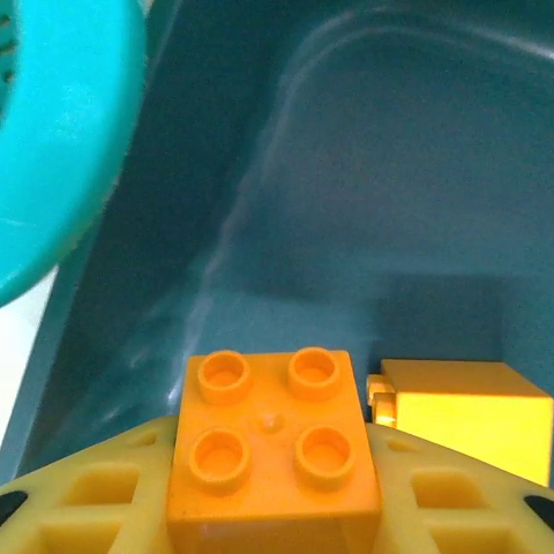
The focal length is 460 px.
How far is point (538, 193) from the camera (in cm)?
13.8
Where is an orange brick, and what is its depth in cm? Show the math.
Position in the image: (272, 466)
Endpoints: (176, 450), (368, 450)
Span in the image = 368 - 176 = 192 px
Real span: about 2.8 cm
Distance from the camera = focal length * real span / span in the image = 460 * 2.8 / 192 = 6.7 cm
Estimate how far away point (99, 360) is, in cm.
11.0
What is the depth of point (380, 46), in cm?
13.9
